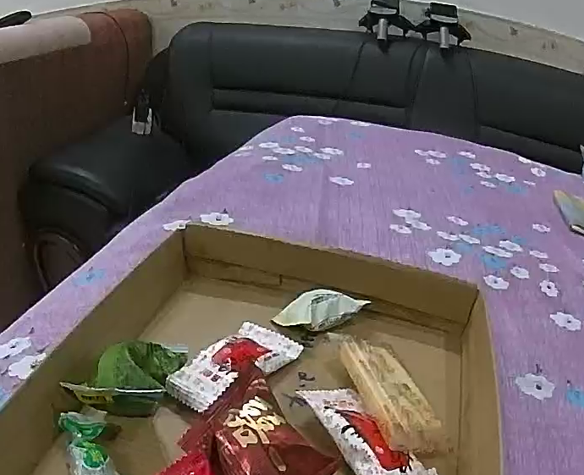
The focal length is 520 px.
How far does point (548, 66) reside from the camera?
59.08 inches

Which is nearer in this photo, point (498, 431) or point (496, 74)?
point (498, 431)

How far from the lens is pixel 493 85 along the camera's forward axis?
142.1cm

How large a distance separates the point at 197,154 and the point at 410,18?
0.822 metres

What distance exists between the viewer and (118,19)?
5.246ft

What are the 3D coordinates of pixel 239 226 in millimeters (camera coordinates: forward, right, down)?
(427, -42, -9)

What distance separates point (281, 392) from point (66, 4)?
210.1 cm

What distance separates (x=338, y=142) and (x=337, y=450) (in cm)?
50.4

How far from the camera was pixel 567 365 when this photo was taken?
1.006ft

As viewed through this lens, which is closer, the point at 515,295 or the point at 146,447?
the point at 146,447

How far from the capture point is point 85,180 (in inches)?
48.92

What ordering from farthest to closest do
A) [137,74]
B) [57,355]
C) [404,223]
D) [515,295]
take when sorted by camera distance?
[137,74]
[404,223]
[515,295]
[57,355]

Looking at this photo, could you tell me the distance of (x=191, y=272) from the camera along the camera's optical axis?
35.3cm

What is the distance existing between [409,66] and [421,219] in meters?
1.118

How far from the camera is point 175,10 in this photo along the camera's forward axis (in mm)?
1779

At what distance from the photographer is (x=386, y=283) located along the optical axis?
322 millimetres

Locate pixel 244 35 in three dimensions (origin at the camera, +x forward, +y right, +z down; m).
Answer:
(1.596, -0.127, -0.664)

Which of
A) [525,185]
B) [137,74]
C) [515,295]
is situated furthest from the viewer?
[137,74]

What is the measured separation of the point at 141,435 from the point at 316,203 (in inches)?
11.77

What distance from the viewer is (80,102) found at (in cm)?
144.4

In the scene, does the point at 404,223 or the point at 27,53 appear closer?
the point at 404,223

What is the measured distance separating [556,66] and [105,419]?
5.814ft

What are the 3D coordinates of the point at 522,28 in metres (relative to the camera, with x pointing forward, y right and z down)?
(1.514, 0.765, -0.736)
